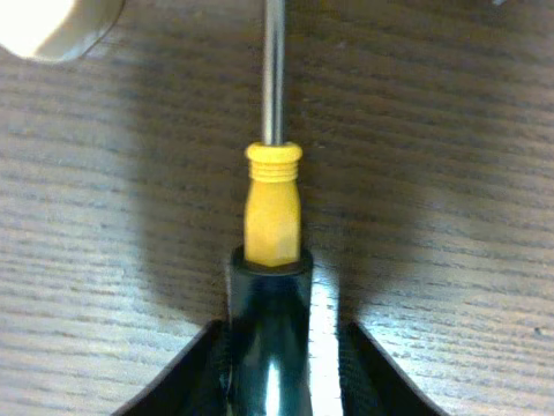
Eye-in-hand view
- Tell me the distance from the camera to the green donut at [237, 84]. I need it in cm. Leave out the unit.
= No green donut in view
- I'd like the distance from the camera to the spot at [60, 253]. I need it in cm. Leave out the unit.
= 9.5
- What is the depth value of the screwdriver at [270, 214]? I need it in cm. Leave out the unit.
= 7.6
